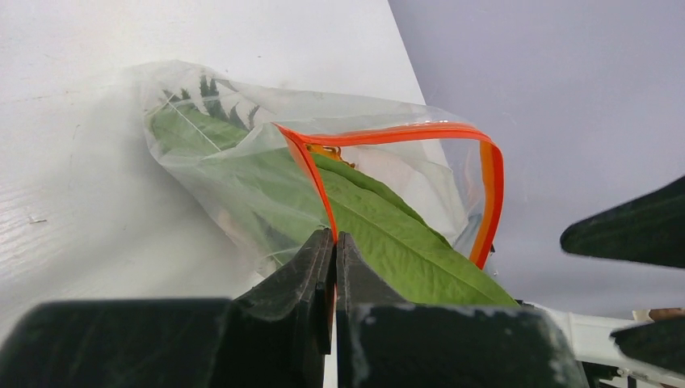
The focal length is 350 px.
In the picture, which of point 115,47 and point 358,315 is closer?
point 358,315

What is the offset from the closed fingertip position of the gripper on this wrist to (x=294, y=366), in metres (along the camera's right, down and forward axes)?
(-0.004, 0.012, -0.091)

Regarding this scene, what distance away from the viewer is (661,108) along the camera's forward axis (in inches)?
20.53

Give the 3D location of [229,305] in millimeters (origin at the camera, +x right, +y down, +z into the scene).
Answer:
(-12, 11, 35)

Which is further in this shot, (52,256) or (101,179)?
(101,179)

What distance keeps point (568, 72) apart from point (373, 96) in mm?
317

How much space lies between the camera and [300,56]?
0.443 meters

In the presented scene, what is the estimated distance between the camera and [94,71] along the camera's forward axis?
0.273 meters

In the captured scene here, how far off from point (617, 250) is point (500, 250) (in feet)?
2.081

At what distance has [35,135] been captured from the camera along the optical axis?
241 mm

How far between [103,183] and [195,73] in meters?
0.131

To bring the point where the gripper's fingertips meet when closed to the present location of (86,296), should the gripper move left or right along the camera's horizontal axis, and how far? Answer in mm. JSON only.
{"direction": "left", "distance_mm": 180}

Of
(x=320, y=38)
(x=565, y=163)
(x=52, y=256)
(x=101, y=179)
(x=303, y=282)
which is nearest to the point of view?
(x=303, y=282)

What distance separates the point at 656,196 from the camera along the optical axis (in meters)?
0.141

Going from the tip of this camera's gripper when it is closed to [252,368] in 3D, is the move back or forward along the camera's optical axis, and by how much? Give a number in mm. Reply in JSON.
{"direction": "back", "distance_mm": 106}

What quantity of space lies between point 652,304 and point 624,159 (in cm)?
30.0

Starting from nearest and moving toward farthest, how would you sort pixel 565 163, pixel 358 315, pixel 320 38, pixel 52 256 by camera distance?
pixel 358 315, pixel 52 256, pixel 320 38, pixel 565 163

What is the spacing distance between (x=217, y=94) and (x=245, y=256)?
15.6cm

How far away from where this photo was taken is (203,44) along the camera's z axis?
13.62 inches

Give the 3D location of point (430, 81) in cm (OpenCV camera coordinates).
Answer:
(16.1, -22.5, 67.4)

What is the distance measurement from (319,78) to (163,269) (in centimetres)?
30.1

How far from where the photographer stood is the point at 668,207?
14.0 cm

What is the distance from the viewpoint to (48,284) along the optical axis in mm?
232

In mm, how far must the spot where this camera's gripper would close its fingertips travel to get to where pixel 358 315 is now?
116

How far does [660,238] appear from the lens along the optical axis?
0.151m

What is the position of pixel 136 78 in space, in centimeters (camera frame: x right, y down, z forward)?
(-17.9, -10.2, 29.5)

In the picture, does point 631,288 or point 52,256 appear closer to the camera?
point 52,256
